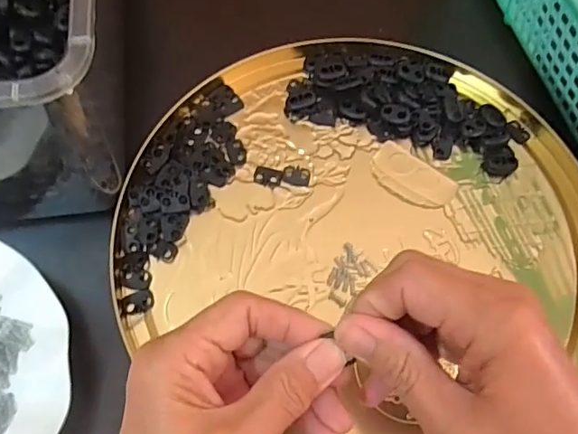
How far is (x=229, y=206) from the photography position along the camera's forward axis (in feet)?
1.100

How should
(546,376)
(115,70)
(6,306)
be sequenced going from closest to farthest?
(546,376) < (6,306) < (115,70)

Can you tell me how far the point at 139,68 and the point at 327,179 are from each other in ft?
0.559

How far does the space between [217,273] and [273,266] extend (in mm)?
34

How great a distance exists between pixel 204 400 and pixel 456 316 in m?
0.101

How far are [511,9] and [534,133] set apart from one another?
101 millimetres

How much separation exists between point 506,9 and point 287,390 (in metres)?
0.336

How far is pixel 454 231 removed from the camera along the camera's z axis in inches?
13.06

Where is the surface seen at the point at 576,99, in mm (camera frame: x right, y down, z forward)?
(189, -77, 341)

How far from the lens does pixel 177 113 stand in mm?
362

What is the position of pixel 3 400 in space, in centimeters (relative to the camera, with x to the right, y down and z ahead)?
(-15.1, 9.7, 27.7)

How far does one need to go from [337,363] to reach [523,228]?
180mm

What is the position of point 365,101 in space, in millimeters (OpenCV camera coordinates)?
(52, -79, 358)

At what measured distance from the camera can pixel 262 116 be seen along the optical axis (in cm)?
36.7

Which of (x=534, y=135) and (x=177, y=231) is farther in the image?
(x=534, y=135)

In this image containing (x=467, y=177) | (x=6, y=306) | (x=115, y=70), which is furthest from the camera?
(x=115, y=70)

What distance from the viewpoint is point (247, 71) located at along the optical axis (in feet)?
1.257

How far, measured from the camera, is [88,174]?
12.10 inches

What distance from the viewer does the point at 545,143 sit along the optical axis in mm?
357

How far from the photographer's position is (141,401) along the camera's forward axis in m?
0.196

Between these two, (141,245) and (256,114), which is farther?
(256,114)

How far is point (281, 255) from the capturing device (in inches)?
12.67

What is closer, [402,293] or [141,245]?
[402,293]
